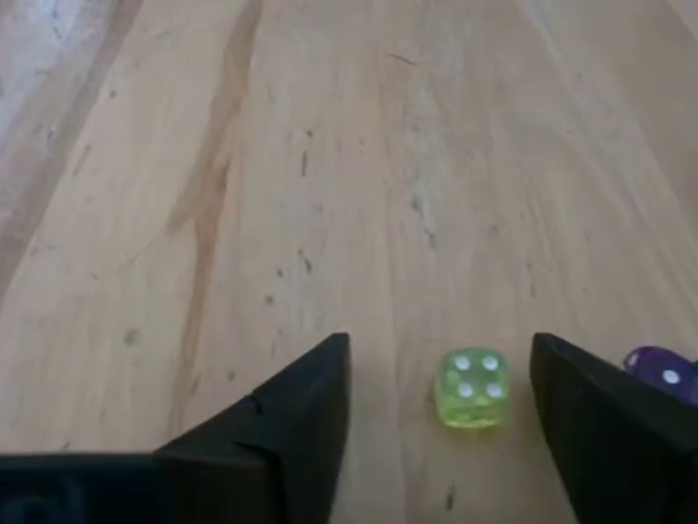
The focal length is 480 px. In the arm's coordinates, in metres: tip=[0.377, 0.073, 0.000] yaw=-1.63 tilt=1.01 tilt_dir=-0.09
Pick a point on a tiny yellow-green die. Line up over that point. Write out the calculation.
Tiny yellow-green die: at (472, 390)
Spot straight below the gripper: (439, 355)
Offset right in the image ~ 0.007 m
Offset up in the image ~ -0.010 m
Image right, in the arm's axes = (cos(yaw), sin(yaw)) = (cos(-1.63), sin(-1.63)) = (-0.059, -0.998)
Image up, in the arm's axes = (-sin(yaw), cos(yaw)) = (0.998, -0.059)
Move = offset right * image right + offset up * image up = 0.007 * (-0.059, -0.998) + (-0.010) * (0.998, -0.059) = (-0.010, -0.006) m
New position = tip + move = (0.377, 0.073) + (-0.010, -0.006) = (0.367, 0.067) m
Distance to move = sqrt((-0.010)**2 + (-0.006)**2) = 0.012 m
Lined up before the move (within 0.02 m)? 0.012 < 0.02, so yes
